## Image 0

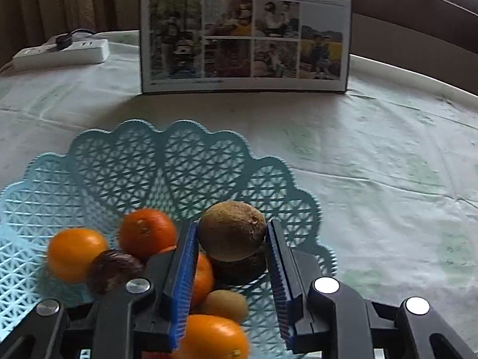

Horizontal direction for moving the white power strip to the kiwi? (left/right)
right
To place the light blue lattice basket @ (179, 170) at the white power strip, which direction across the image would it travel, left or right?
left
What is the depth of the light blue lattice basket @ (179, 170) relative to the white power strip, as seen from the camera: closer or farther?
closer
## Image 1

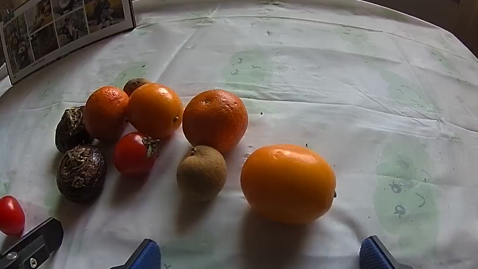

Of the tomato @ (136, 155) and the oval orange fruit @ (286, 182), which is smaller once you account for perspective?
tomato
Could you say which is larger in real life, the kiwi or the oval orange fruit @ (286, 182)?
oval orange fruit
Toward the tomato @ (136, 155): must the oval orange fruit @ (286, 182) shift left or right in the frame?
left
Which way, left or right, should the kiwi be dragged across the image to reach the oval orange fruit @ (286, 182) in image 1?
right
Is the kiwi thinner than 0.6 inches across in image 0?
No.
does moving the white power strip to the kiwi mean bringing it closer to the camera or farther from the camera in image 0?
closer
